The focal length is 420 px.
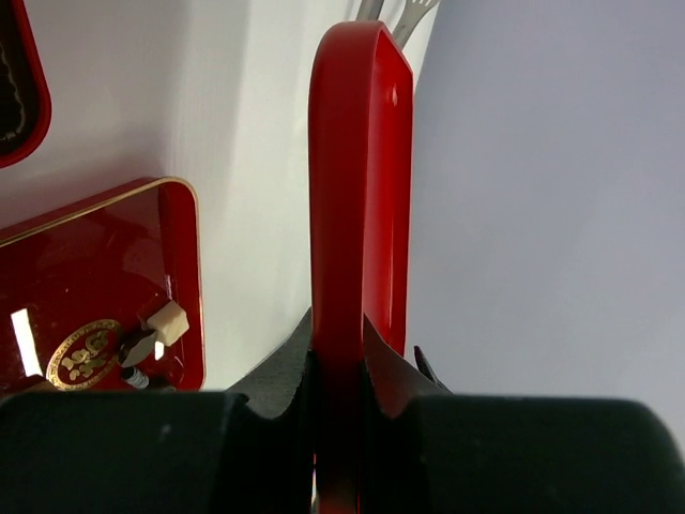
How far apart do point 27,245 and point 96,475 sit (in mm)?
230

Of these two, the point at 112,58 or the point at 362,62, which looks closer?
the point at 362,62

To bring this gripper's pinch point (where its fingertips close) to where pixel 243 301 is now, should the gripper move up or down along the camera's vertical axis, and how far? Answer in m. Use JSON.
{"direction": "down", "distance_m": 0.026}

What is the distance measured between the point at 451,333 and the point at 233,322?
57.3 centimetres

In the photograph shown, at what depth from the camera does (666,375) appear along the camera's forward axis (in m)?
0.72

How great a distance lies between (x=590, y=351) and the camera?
767mm

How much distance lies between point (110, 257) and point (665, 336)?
2.706 ft

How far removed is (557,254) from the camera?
727 millimetres

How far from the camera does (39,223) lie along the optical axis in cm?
20.3

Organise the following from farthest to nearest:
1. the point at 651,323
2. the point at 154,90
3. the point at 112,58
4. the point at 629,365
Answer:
the point at 629,365
the point at 651,323
the point at 154,90
the point at 112,58

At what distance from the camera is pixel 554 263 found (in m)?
0.73

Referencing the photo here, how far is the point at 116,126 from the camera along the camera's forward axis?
0.23 meters

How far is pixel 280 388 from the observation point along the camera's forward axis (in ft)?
0.25

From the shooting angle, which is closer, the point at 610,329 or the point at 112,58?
the point at 112,58

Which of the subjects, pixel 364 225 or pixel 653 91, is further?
pixel 653 91

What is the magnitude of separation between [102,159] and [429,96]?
61.2cm

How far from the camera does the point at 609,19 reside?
57.2 cm

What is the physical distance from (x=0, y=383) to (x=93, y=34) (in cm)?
19.2

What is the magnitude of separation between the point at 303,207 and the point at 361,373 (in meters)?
0.40

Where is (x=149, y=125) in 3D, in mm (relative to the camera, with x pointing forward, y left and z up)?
(247, 115, 79)

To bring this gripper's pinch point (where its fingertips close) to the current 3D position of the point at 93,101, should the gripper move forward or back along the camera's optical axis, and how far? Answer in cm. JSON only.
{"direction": "forward", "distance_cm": 6.2}

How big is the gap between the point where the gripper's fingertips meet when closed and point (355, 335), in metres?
0.06

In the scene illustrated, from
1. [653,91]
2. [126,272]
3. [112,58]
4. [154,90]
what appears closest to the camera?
[112,58]

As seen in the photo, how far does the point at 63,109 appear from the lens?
20.0 cm

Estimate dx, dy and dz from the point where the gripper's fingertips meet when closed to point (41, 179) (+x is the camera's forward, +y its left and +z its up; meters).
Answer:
(0.055, 0.146, 0.058)

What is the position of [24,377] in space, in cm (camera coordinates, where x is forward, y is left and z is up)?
(24.1, 18.6, -6.9)

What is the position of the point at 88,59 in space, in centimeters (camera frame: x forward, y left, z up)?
(20.0, 12.3, 9.6)
